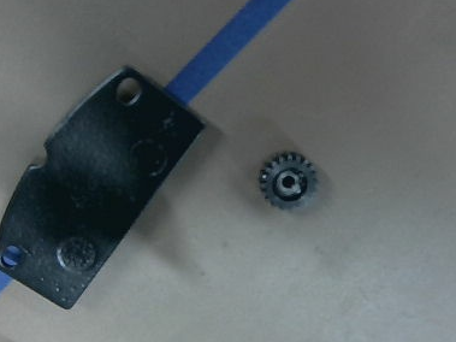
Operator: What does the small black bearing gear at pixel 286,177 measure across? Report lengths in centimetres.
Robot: Probably around 2.2 centimetres.
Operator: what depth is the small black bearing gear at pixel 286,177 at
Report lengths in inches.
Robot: The camera is 8.5 inches from the small black bearing gear at pixel 286,177.
